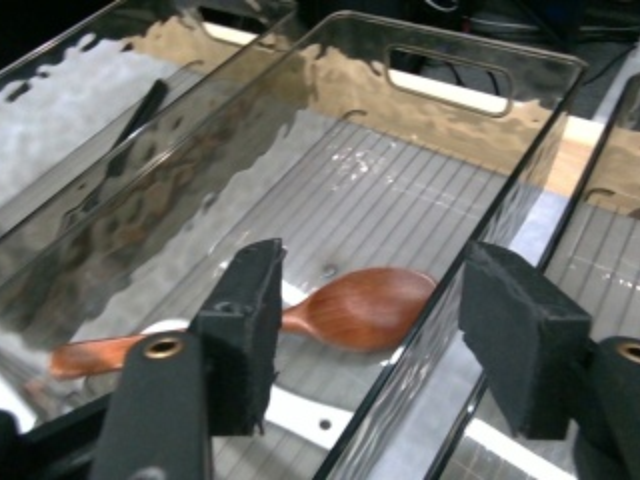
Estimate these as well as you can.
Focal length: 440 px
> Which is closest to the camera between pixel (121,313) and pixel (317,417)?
Pixel (317,417)
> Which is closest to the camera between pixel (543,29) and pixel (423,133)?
Pixel (423,133)
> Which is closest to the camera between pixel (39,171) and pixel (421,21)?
Pixel (39,171)
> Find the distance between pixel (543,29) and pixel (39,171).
140.4 centimeters
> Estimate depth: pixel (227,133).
24.4 centimeters
